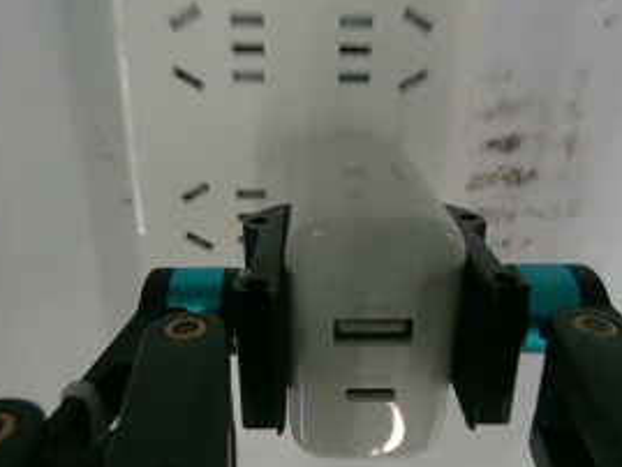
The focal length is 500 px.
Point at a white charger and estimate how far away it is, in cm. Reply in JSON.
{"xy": [373, 234], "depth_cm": 7.9}
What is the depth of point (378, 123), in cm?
12.4
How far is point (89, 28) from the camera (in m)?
0.14
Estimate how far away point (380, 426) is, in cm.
9.2
